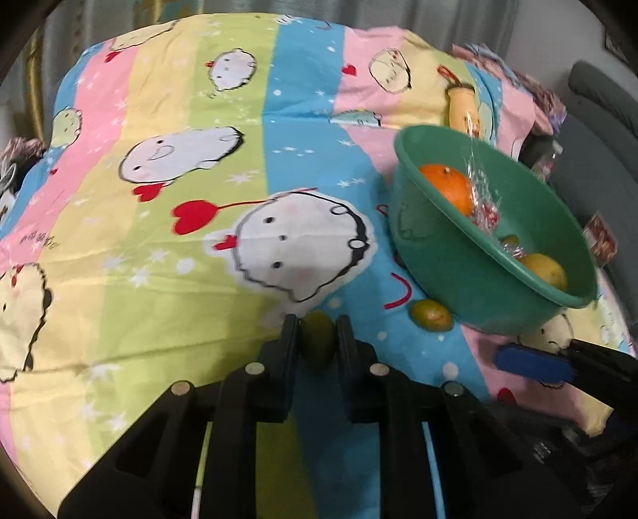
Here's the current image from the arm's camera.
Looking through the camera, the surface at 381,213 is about 20.5 centimetres away.
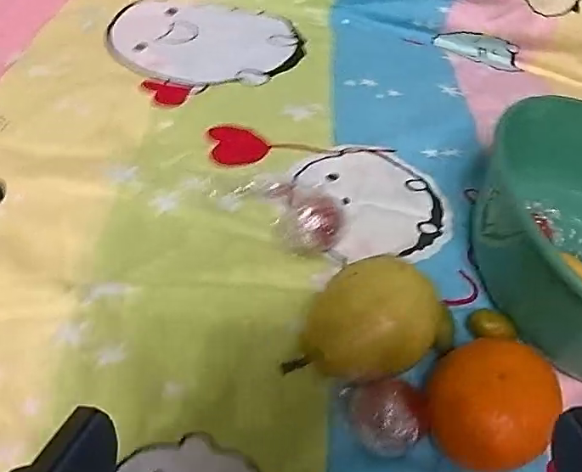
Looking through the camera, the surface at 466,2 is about 49.2 centimetres away.
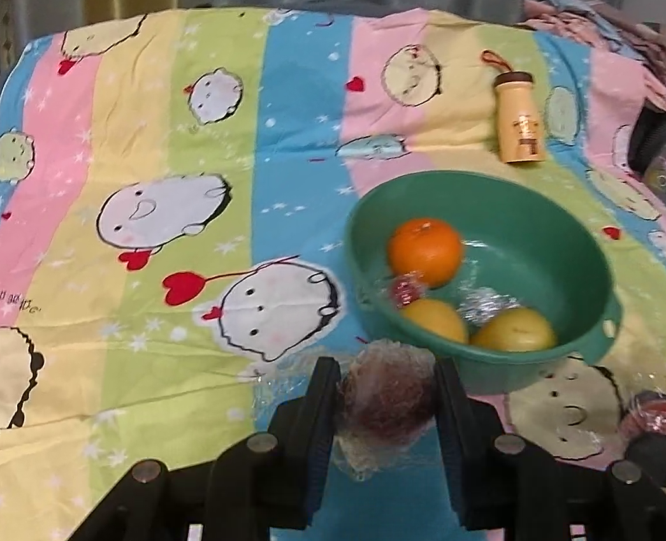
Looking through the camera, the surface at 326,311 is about 31.2 centimetres away.
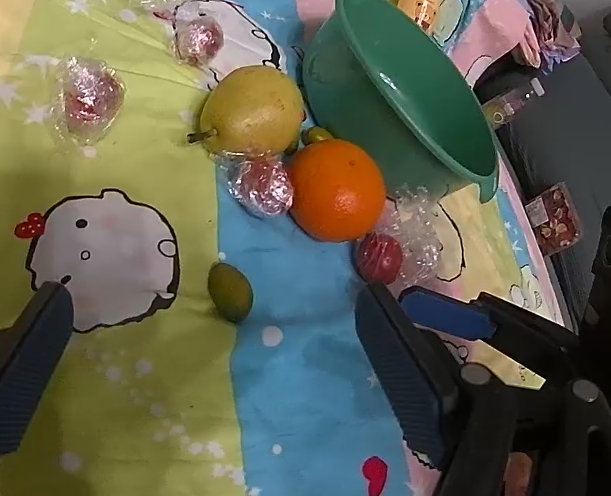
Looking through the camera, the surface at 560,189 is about 74.3 centimetres away.
